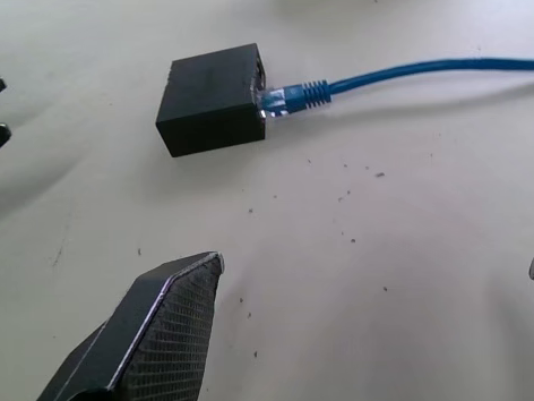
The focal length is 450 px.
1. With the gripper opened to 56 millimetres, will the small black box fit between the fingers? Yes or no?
Yes
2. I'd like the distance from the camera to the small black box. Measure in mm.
168 millimetres or so.
